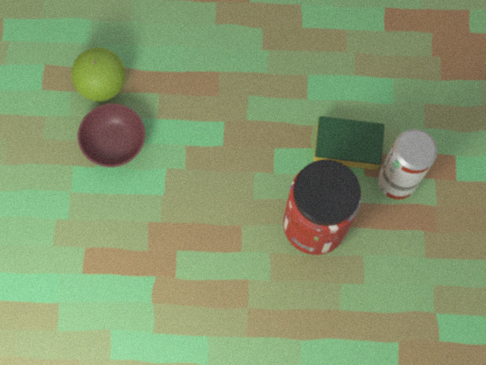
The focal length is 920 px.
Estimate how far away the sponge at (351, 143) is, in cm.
124.1
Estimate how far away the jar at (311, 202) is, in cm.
109.3
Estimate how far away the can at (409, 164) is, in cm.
111.7
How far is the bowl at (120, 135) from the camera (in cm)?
121.8
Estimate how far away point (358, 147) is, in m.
1.231
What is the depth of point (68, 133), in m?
1.257
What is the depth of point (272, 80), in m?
1.287
